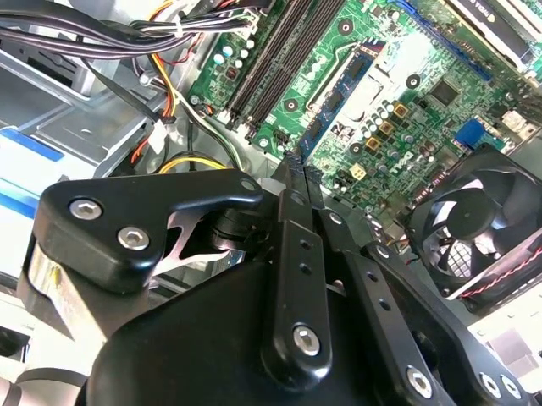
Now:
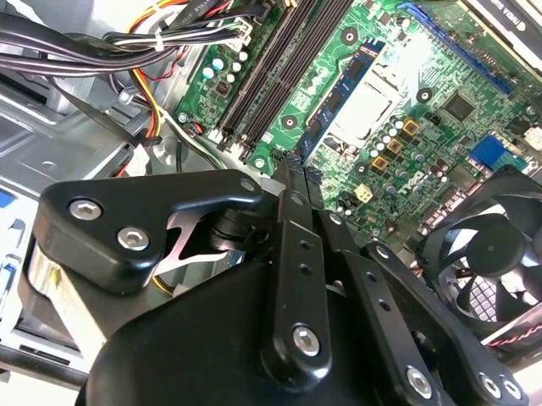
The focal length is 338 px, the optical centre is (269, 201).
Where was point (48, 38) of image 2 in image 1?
[85, 24]
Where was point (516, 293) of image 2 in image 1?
[488, 255]
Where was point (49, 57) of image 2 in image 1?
[84, 40]
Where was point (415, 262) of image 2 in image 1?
[404, 236]
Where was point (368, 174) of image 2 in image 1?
[362, 154]
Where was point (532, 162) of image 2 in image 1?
[509, 143]
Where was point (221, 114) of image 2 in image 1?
[229, 97]
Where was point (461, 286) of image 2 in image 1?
[442, 252]
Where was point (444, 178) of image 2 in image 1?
[431, 158]
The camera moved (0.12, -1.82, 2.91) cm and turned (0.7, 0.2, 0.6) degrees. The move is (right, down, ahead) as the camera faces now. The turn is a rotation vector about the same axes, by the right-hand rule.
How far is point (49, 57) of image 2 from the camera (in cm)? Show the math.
Match in image 1: (84, 40)
Lens distortion: small
With the camera's turn undone = (84, 40) rotated by (-0.7, -0.2, -0.6) degrees = (82, 47)
Shift in x = 82 - 49 = 33 px
Pixels from centre = 82 - 269 = -187 px
Depth = (focal length * move right - pixels from centre * move ahead) / shift = (338 * 0.12 - (-187) * 2.91) / 33 = (40.56 - (-544.17)) / 33 = 584.73 / 33 = 17.7 cm
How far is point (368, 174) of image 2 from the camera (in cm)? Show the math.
Match in image 1: (362, 154)
Lens distortion: small
With the camera's turn undone = (362, 154) rotated by (-0.7, -0.2, -0.6) degrees = (360, 157)
Shift in y = 157 - 174 = -17 px
Pixels from centre = 157 - 201 = -44 px
Depth = (focal length * move down - pixels from centre * move ahead) / shift = (338 * (-1.82) - (-44) * 2.91) / (-17) = (-615.16 - (-128.04)) / (-17) = -487.12 / (-17) = 28.7 cm
